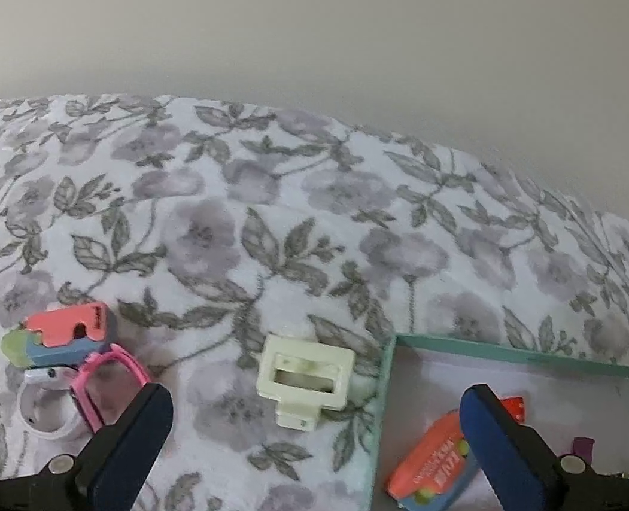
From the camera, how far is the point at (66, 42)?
36.6 centimeters.

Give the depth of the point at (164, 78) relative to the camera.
Somewhere near 39.9 centimeters.

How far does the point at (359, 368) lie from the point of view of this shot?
I'd say 23.0 centimeters.

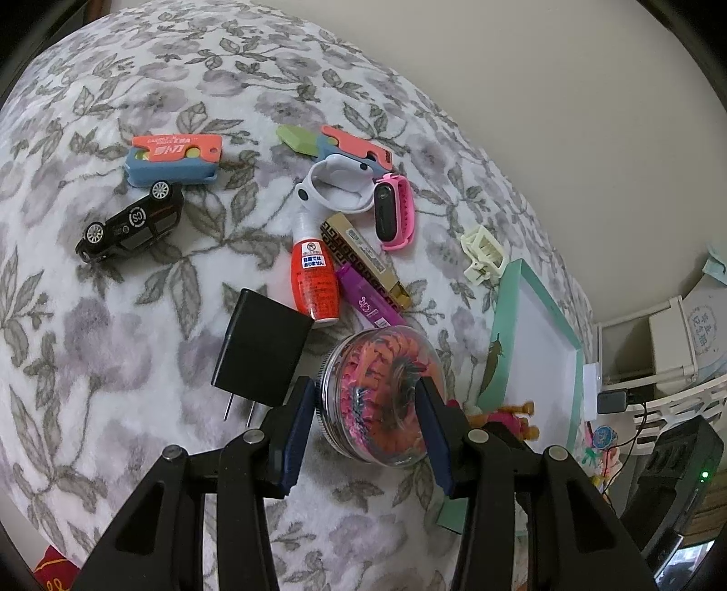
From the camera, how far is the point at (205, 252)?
15.0 centimeters.

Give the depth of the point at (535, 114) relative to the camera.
Somewhere near 31.9 centimeters.

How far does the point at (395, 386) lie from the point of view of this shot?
I'd say 12.0 centimeters.

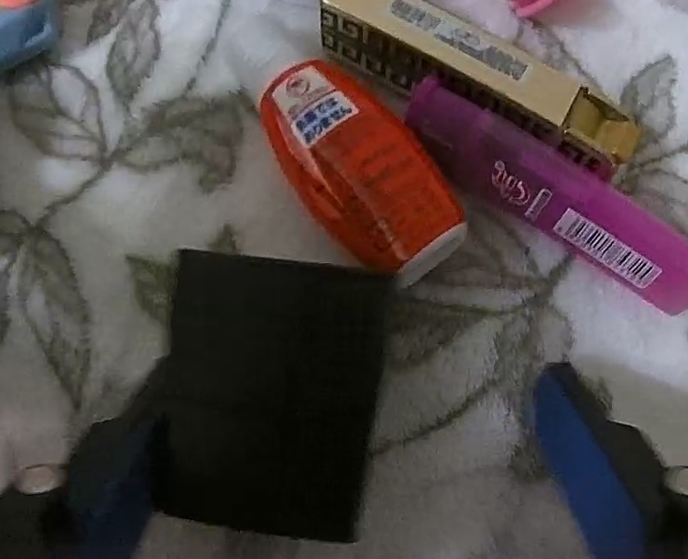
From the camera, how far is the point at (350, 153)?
11.5 centimeters.

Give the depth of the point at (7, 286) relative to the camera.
Somewhere near 13.2 centimeters.

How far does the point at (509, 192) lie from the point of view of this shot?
I'd say 12.2 centimeters.

